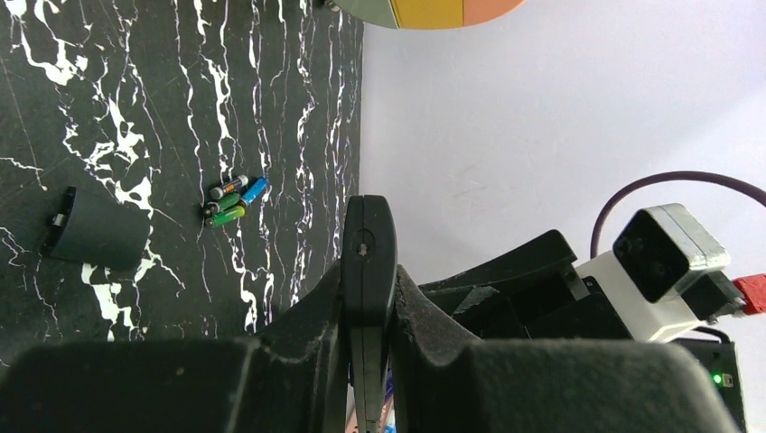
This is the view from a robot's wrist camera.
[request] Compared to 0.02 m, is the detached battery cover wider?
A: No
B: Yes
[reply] B
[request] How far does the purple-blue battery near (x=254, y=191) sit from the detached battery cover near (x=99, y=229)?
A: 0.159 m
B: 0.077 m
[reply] A
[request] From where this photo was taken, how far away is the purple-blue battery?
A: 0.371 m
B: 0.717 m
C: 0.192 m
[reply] A
